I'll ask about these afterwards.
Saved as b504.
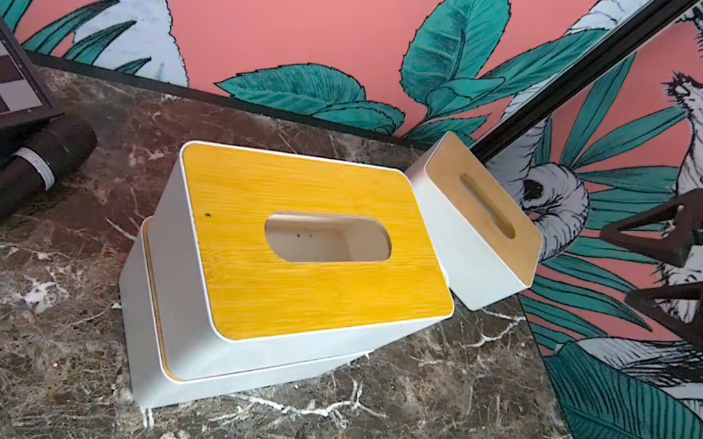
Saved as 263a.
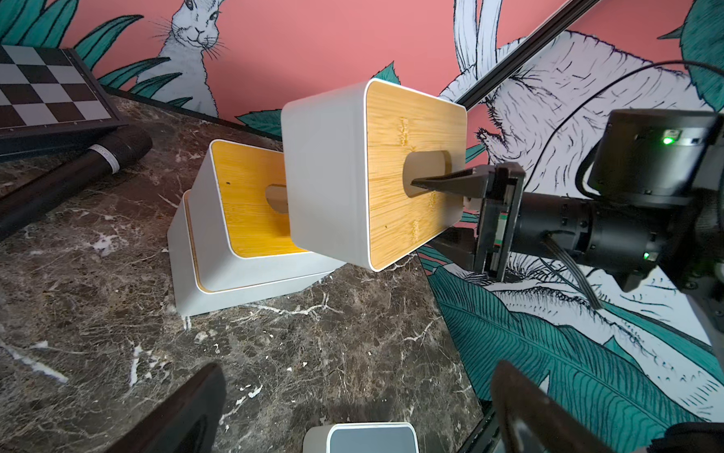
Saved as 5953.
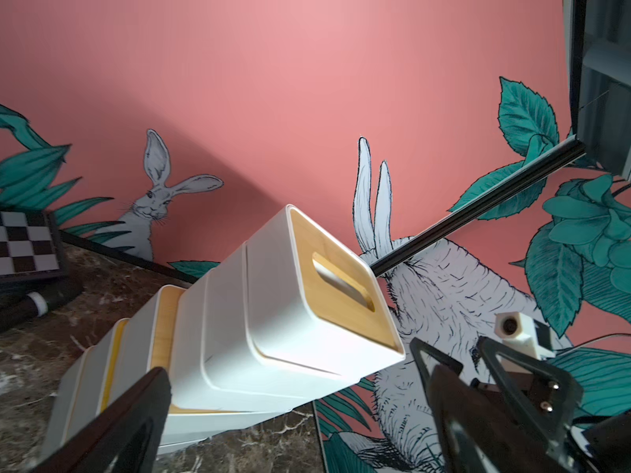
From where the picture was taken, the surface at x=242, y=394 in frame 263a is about 36 cm away.
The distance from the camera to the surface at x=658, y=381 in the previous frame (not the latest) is 56 cm.
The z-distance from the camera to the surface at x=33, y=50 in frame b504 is 50 cm.
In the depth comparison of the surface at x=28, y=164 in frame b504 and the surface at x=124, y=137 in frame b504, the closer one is the surface at x=28, y=164 in frame b504.
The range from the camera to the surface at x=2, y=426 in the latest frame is 33 cm.
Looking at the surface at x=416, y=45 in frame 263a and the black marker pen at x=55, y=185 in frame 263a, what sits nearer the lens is the black marker pen at x=55, y=185 in frame 263a.
